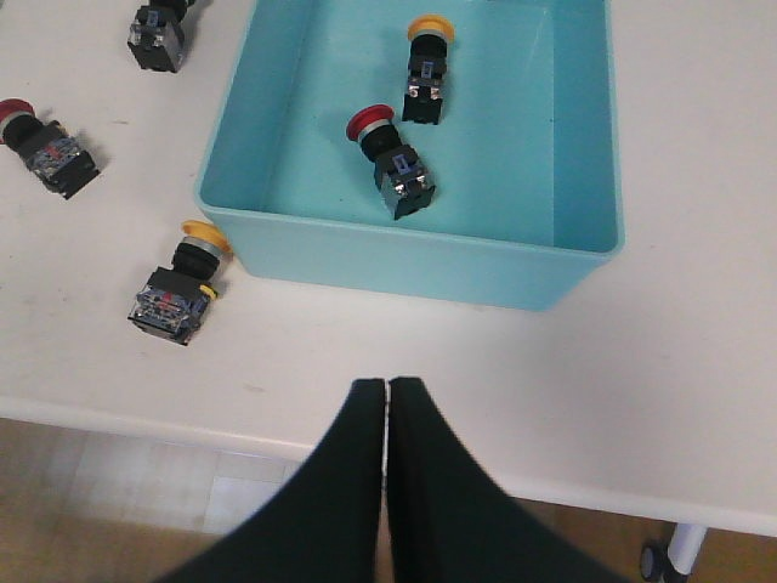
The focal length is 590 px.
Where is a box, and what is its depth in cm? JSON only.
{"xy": [522, 219], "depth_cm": 44.9}
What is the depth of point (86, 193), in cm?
45.6
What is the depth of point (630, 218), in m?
0.46
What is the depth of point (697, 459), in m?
0.39
